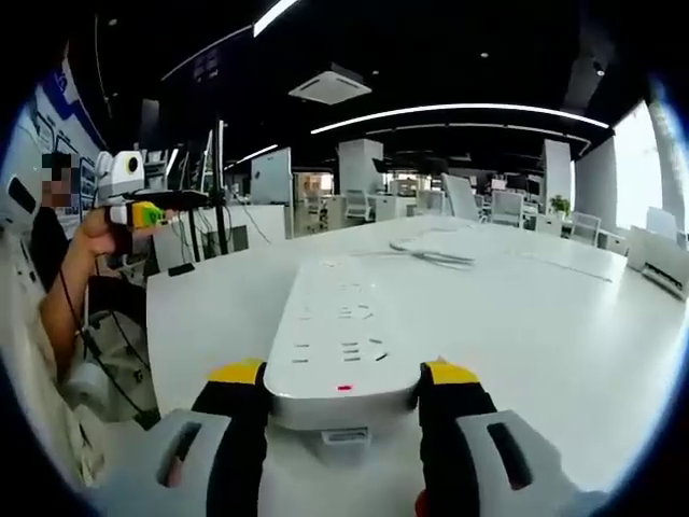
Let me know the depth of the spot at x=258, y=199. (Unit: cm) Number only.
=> 265
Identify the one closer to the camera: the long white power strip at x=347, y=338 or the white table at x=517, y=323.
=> long white power strip
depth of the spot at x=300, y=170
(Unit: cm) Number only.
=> 566
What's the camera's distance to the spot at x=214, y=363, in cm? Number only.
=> 14
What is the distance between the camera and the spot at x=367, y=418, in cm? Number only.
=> 8
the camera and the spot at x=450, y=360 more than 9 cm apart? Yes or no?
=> Yes
